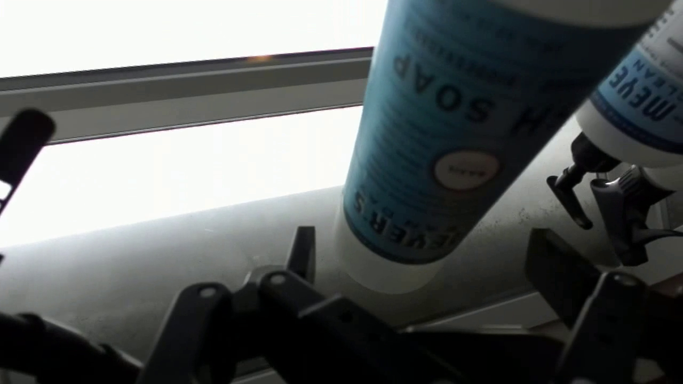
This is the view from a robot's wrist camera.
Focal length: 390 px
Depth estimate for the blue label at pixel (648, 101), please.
About 168 mm
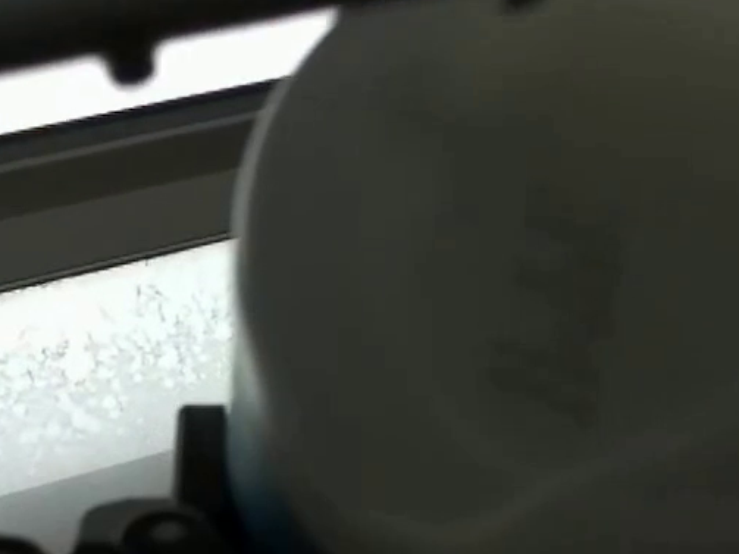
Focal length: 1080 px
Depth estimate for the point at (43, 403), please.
About 488 mm
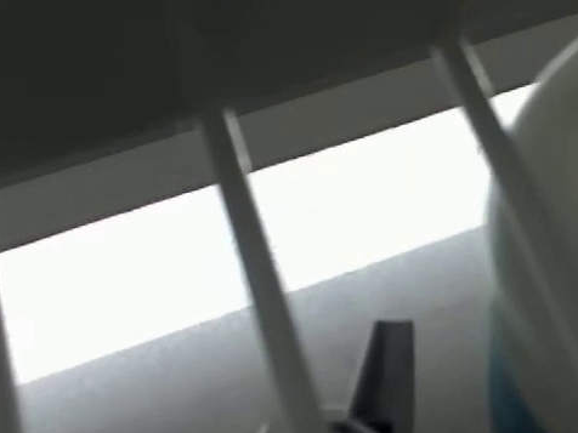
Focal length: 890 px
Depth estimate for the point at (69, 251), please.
About 526 mm
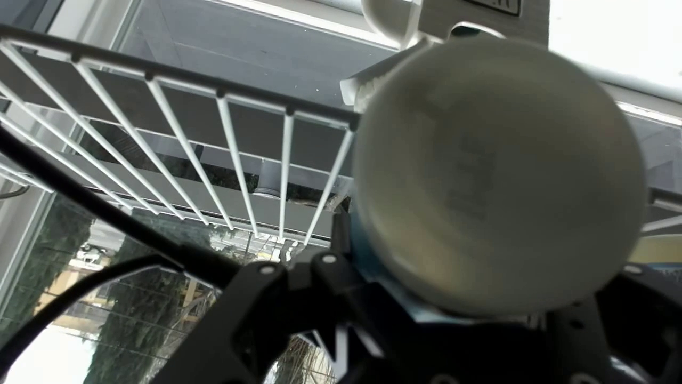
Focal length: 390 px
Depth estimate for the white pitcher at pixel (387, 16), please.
About 346 mm
